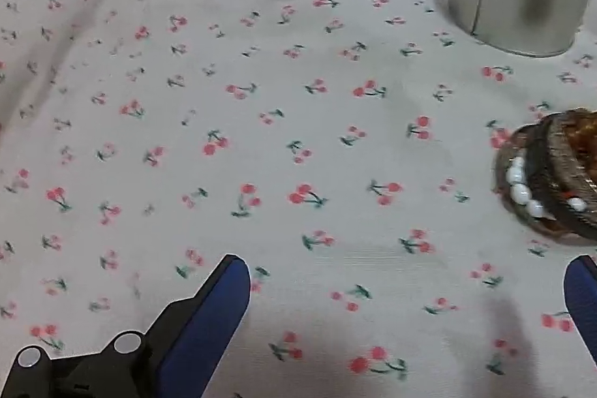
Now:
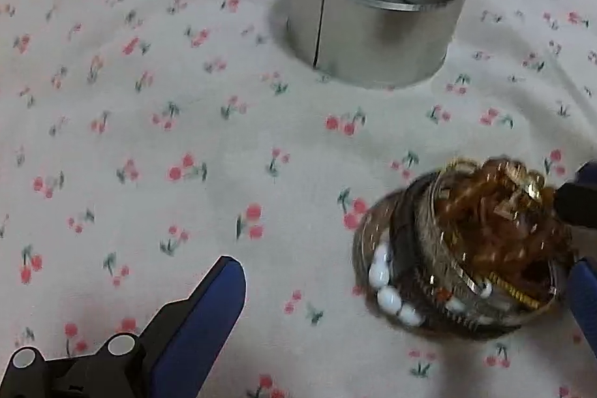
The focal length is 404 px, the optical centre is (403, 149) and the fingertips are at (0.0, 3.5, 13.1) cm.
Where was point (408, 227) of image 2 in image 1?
[542, 142]
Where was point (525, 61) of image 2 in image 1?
out of view
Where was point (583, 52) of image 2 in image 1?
out of view
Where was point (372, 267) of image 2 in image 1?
[509, 171]
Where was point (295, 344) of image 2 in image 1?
[445, 215]
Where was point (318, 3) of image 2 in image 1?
out of view
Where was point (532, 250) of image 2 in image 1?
out of view
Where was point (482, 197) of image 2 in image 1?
[596, 134]
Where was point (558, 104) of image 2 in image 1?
out of view
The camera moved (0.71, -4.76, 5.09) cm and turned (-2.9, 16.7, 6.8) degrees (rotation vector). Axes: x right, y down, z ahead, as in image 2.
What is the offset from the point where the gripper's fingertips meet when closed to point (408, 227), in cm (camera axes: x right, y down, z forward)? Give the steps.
In image 1: (542, 142)
Lens distortion: small
Without the rotation = (542, 142) rotated by (2.9, -16.7, -6.8) degrees = (417, 114)
Disparity in y = 114 − 227 = -113 px
Pixels from centre = 114 − 149 = -35 px
Depth = (focal length × move down − pixels from centre × move ahead) / disparity = (404 × (-4.76) − (-35) × 5.09) / (-113) = (-1923.04 − (-178.15)) / (-113) = -1744.89 / (-113) = 15.4 cm
Right of the camera = (x − centre x) × depth / focal length = (408 − 403) × 15.4 / 404 = 0.2 cm
Down from the camera = (y − centre y) × depth / focal length = (227 − 149) × 15.4 / 404 = 3.0 cm
From the fingertips = (right, down, depth) − fingertips = (0.2, 3.0, 15.4) − (0.0, 3.5, 13.1) = (0.2, -0.5, 2.3) cm
Is that point where the fingertips would close? no
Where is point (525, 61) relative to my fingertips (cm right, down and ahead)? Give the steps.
In image 1: out of view, so can't triangulate
Estimated depth ≈ 24.3 cm
Right of the camera ≈ 7.7 cm
Down from the camera ≈ -5.6 cm
From the fingertips = (right, down, depth) − fingertips = (7.7, -5.6, 24.3) − (0.0, 3.5, 13.1) = (7.7, -9.1, 11.2) cm
Is that point where the fingertips would close? no
